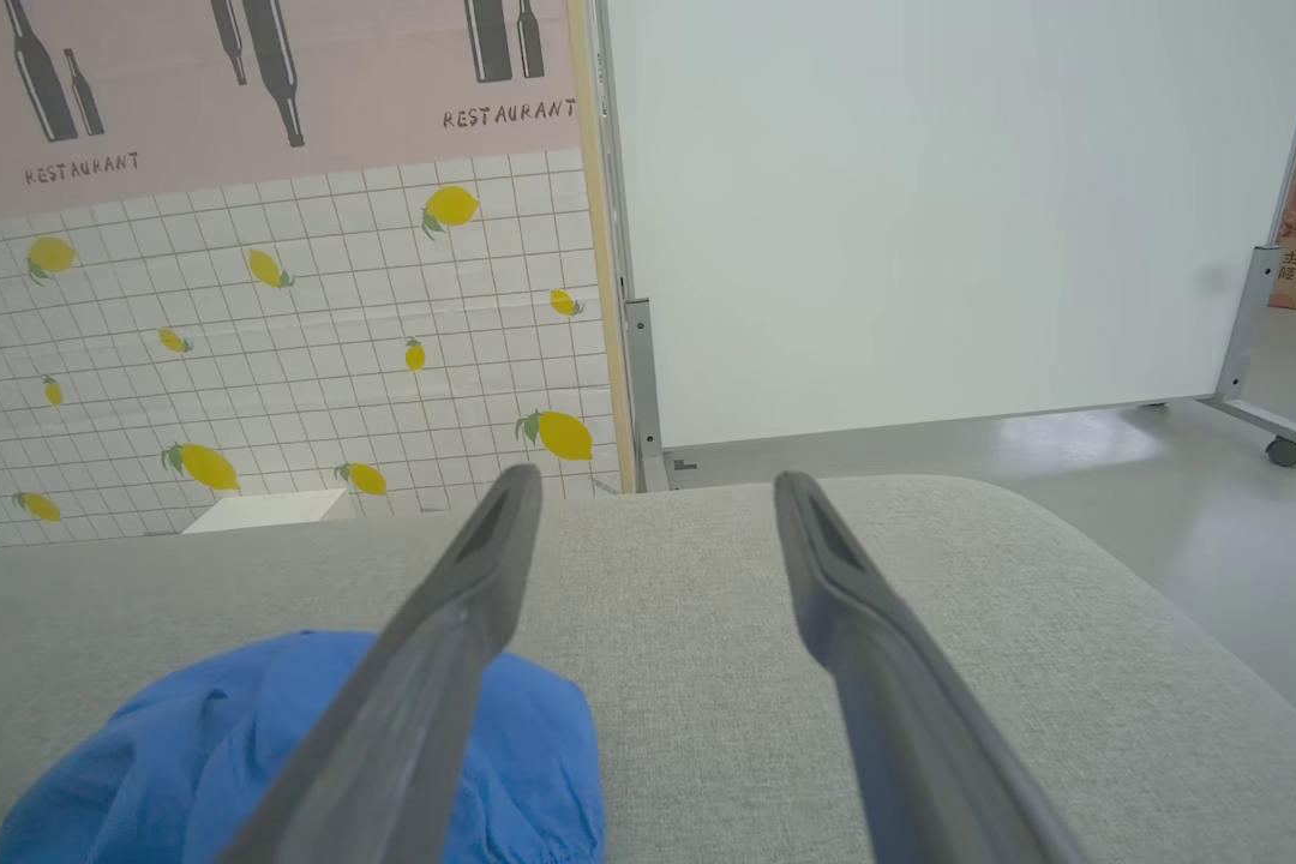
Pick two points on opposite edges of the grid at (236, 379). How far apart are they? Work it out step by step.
Real span: about 48.1 cm
Opposite edges: (217, 188), (248, 493)
Span in the image = sqrt((248 - 217)^2 + (493 - 188)^2) = 307 px
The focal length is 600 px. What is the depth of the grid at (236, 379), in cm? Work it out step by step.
Distance from the camera = focal length * real span / span in the image = 600 * 48.1 / 307 = 94.0 cm
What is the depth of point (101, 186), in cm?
79.6
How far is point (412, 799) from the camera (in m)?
0.063
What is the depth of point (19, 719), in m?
0.279
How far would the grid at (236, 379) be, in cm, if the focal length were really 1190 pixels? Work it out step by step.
Distance from the camera = focal length * real span / span in the image = 1190 * 48.1 / 307 = 186.4 cm
